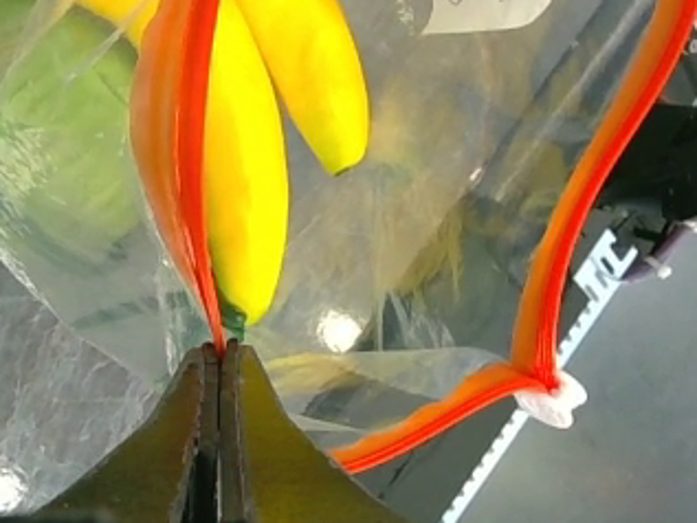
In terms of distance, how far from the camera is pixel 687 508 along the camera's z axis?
27.25 inches

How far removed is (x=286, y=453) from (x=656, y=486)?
0.626 meters

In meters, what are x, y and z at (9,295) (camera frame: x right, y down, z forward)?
(-0.145, 0.015, 0.356)

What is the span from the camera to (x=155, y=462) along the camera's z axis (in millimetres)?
92

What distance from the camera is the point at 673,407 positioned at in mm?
654

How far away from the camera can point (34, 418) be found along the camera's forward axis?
0.376m

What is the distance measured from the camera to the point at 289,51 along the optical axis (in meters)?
0.298

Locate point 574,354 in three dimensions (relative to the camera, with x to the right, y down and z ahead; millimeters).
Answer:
(143, 60, 579)

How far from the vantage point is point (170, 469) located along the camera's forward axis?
91mm

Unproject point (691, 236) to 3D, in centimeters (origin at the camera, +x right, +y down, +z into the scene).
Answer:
(23.1, -1.7, 62.1)

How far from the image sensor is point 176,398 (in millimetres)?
116

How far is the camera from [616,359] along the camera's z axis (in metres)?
0.604

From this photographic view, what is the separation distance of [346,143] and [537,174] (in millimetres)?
237

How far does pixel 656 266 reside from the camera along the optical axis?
23.67 inches
